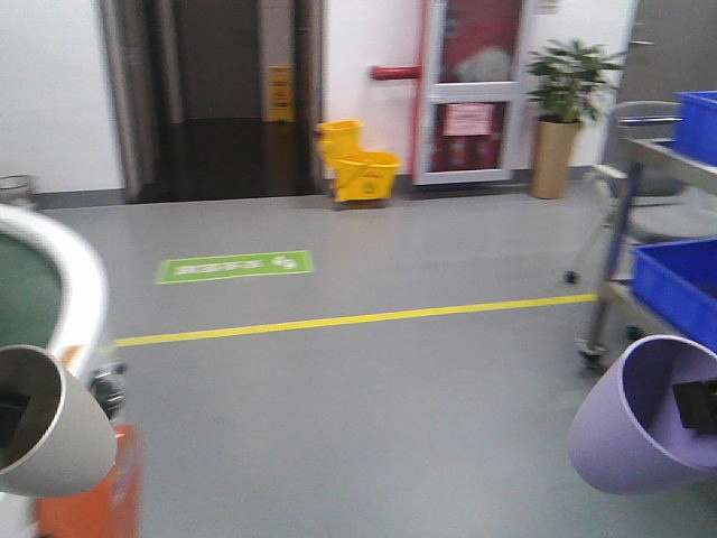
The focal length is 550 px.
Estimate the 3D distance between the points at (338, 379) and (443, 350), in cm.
46.2
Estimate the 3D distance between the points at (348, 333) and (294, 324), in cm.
25.0
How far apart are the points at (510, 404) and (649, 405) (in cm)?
166.8
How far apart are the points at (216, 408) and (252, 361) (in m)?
0.268
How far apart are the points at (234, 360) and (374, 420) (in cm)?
65.4
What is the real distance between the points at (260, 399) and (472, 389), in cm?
78.4
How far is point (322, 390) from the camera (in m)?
2.034
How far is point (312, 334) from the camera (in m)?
2.334
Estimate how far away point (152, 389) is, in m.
0.874
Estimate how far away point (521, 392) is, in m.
2.008
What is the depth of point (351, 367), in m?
2.170
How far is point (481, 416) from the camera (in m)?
1.895
